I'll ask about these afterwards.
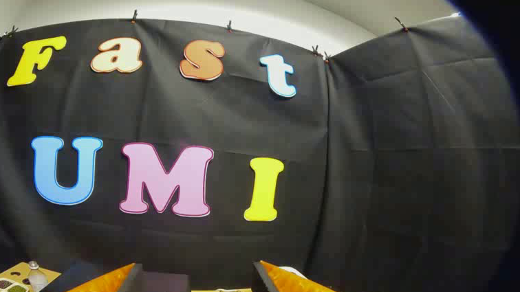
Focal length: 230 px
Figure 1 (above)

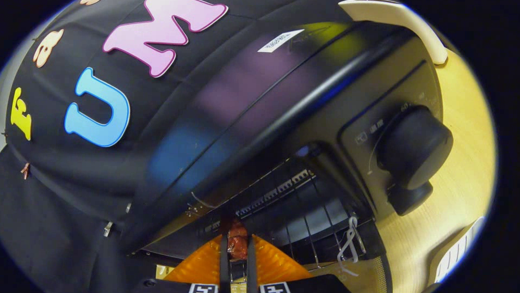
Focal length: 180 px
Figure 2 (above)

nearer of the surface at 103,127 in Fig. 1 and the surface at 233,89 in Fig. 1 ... The surface at 103,127 in Fig. 1
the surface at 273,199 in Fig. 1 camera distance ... 92.0 centimetres
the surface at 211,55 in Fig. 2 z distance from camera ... 44.6 centimetres
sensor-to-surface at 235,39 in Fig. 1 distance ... 101.8 centimetres
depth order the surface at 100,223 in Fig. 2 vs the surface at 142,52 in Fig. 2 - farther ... The surface at 100,223 in Fig. 2
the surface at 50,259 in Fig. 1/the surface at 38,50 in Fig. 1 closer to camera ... The surface at 50,259 in Fig. 1
